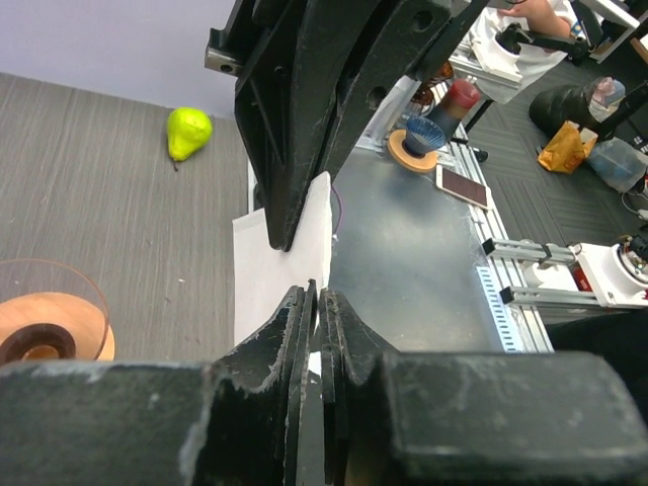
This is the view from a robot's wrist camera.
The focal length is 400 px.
<question>Does the point at (10, 322) lie farther from the camera than the point at (632, 262)?
A: Yes B: No</question>
<answer>B</answer>
<question>Which one is less deep in the scene, the point at (196, 117) or the point at (585, 94)?
A: the point at (196, 117) B: the point at (585, 94)</question>
<answer>A</answer>
<question>What's the distance to the point at (210, 60) from the camera position?
A: 5.9 centimetres B: 18.6 centimetres C: 32.8 centimetres D: 10.5 centimetres</question>
<answer>B</answer>
<question>Checking: how far is the point at (210, 60) from the point at (538, 381)?
A: 4.1 centimetres B: 8.9 centimetres C: 19.5 centimetres D: 42.6 centimetres</question>
<answer>C</answer>
<question>From this vantage point, how far off is the point at (7, 232)?
A: 84.6 centimetres B: 51.7 centimetres</question>
<answer>B</answer>
<question>Would you say the point at (538, 381) sits under 8 centimetres away from the camera?
A: Yes B: No</question>
<answer>A</answer>
<question>How far would I have to move to get from the point at (585, 94) to the point at (632, 262) in a straight line?
A: 253.8 centimetres B: 135.5 centimetres C: 889.5 centimetres D: 475.1 centimetres</question>
<answer>A</answer>
